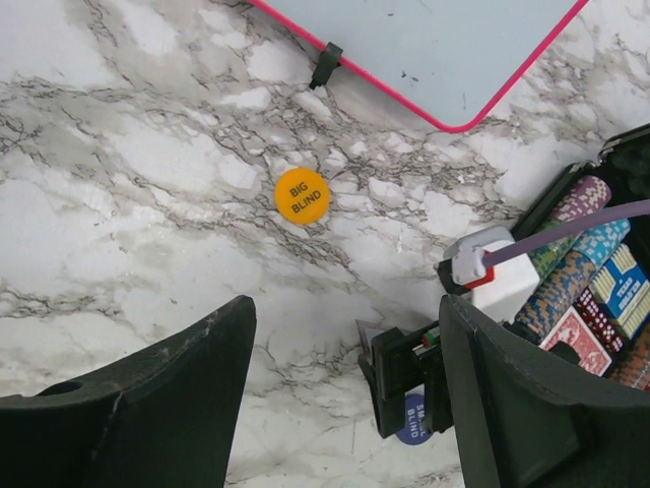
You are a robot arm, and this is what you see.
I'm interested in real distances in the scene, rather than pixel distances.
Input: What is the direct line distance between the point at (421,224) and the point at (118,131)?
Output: I get 26.9cm.
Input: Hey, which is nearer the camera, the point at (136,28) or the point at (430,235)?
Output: It looks like the point at (136,28) is nearer.
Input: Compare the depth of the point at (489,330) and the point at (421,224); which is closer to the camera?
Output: The closer one is the point at (489,330).
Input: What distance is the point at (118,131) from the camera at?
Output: It's roughly 35.3cm from the lens.
